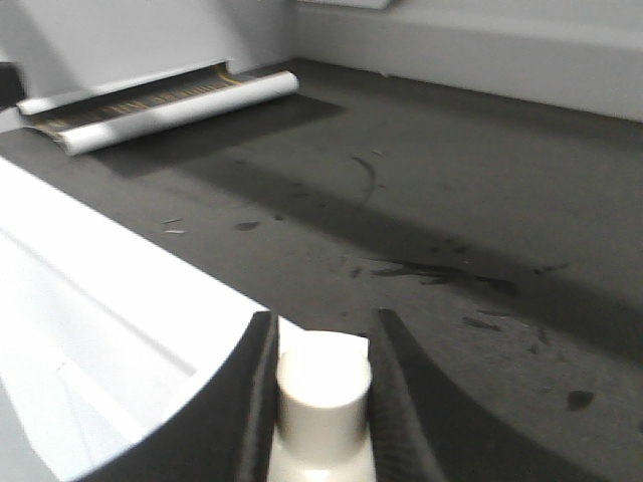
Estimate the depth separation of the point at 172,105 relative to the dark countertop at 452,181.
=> 14.0 centimetres.
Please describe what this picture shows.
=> Dark gripper fingers are positioned around a white, rounded object in front of a dark, marked surface with a pale border, with a white, scroll-like item lying in the upper left.
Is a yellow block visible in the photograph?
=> No, there is none.
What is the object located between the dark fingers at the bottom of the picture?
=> A white, rounded object
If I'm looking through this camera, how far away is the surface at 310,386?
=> 10.7 centimetres.
